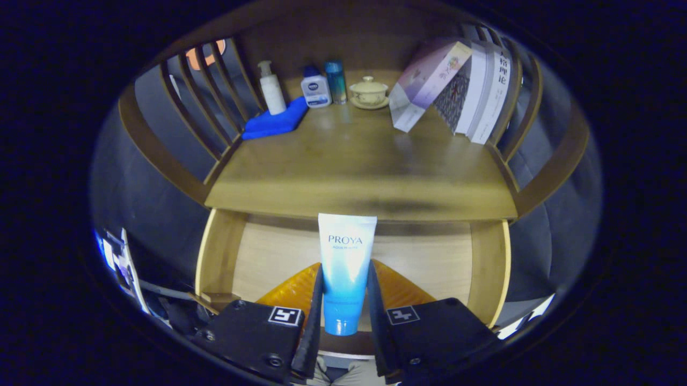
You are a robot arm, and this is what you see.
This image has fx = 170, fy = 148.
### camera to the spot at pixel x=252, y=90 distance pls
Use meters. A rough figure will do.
It's roughly 0.31 meters from the lens.

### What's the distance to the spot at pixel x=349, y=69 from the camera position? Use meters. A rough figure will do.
It's roughly 0.29 meters from the lens.

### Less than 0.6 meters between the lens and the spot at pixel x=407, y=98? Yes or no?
Yes.

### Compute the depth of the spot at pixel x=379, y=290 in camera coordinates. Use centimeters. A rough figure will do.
About 9 centimeters from the camera.

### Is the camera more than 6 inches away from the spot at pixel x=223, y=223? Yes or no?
Yes.

